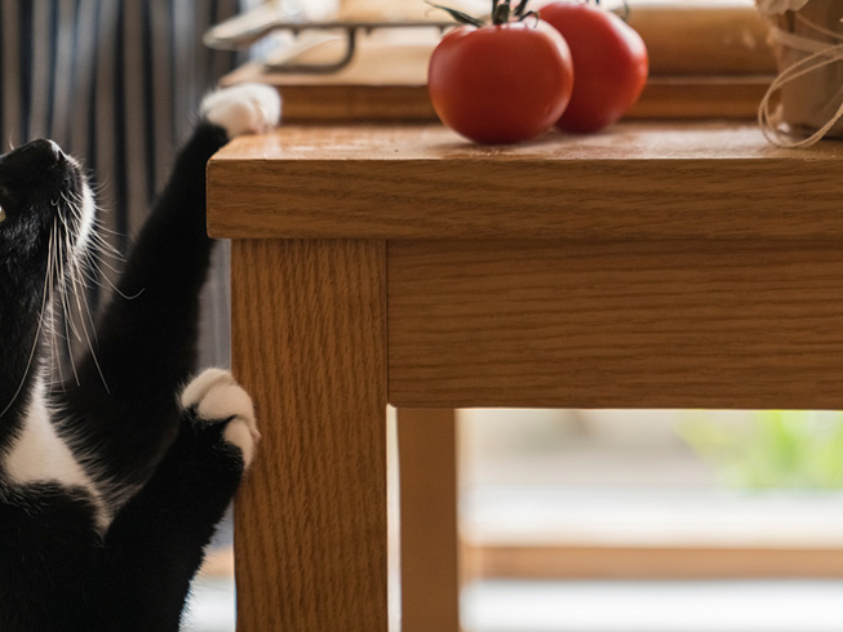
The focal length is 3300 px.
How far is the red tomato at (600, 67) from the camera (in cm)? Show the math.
Edges: (591, 4), (591, 132)
True span ≈ 6.0 cm
Apparent span = 132 - 4 = 128 px
Distance = focal length · true span / apparent span = 3300 · 6.0 / 128 = 154.7 cm
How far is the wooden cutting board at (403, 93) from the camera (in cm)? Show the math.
Edges: (222, 79), (772, 79)
True span ≈ 26.9 cm
Apparent span = 772 - 222 = 550 px
Distance = focal length · true span / apparent span = 3300 · 26.9 / 550 = 161.4 cm
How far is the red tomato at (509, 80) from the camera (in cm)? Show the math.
Edges: (427, 79), (574, 79)
True span ≈ 6.6 cm
Apparent span = 574 - 427 = 147 px
Distance = focal length · true span / apparent span = 3300 · 6.6 / 147 = 148.2 cm
